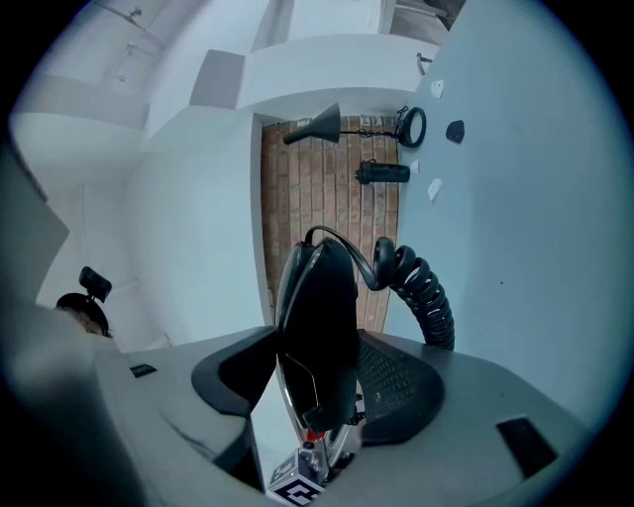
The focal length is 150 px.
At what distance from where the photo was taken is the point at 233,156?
1.829 feet

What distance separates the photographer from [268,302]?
30.84 inches

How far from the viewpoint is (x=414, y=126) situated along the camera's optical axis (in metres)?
0.374

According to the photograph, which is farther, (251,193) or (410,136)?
(251,193)

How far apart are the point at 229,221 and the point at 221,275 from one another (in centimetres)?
28.8

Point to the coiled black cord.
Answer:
(425,296)

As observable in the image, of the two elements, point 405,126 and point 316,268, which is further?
point 405,126

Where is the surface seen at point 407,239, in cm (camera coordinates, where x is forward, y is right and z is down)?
(53.7, 35.2, -5.7)

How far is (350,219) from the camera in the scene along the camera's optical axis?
672mm

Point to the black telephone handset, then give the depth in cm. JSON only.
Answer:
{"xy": [317, 318], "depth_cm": 7.4}

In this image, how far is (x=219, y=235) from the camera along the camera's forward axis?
0.648 m

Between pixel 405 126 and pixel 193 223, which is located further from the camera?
pixel 193 223

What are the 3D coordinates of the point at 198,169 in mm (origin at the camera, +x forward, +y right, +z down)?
(591, -606, -428)

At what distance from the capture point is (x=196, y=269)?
28.35 inches

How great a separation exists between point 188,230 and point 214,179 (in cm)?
32.1

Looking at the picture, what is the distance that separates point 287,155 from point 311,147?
12.2 centimetres

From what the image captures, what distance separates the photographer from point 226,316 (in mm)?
760

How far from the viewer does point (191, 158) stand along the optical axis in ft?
1.912

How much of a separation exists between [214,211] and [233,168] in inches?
8.63
